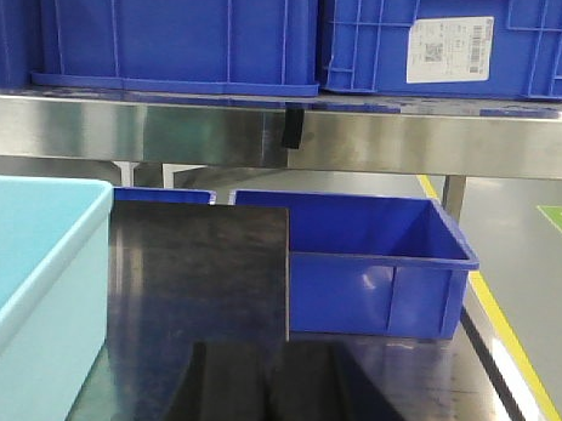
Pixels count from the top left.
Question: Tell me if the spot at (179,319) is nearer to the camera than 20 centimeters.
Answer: no

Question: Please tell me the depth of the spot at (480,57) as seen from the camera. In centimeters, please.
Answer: Somewhere near 75.6 centimeters.

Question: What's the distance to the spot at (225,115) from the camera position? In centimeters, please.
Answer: Around 57.3 centimeters.

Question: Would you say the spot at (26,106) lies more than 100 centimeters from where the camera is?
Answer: no

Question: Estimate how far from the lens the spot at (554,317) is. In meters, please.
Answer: Maybe 1.980 meters.

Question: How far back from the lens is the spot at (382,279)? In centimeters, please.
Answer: The depth is 112.7 centimeters.

